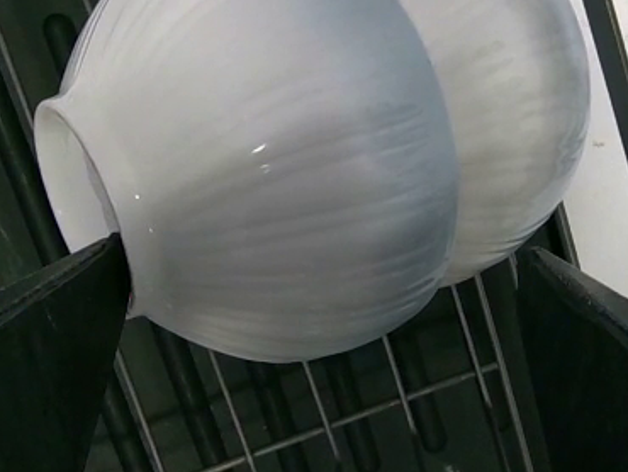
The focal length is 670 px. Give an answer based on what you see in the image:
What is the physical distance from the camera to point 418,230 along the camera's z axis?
13.6 centimetres

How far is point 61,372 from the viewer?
11.8cm

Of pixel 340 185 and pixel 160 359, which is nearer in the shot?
pixel 340 185

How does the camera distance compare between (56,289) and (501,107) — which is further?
(501,107)

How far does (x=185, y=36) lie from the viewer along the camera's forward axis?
12.9 centimetres

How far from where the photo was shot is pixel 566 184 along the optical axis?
170 mm

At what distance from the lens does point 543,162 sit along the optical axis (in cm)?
15.8

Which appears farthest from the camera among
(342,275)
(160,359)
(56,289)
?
(160,359)

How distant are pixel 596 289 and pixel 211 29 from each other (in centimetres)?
8.6

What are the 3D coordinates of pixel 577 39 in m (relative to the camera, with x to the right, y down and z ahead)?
(0.066, -0.049, 0.159)

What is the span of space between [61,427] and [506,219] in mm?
106

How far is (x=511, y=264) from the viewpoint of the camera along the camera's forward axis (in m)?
0.27

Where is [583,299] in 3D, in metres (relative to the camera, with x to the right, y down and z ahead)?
(0.045, 0.011, 0.109)

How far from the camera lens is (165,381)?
27.4 cm

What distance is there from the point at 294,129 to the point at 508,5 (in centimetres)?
6.5

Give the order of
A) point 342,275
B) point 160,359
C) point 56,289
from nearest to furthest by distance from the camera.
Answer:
point 56,289 < point 342,275 < point 160,359

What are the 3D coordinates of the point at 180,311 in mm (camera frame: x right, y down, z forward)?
(-28, 16, 142)

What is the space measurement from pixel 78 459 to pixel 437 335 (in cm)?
18.2

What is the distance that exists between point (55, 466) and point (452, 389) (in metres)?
0.20

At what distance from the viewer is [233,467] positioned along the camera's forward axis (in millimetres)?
285

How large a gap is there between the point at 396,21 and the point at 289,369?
0.18 meters

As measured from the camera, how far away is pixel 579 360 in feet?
0.36
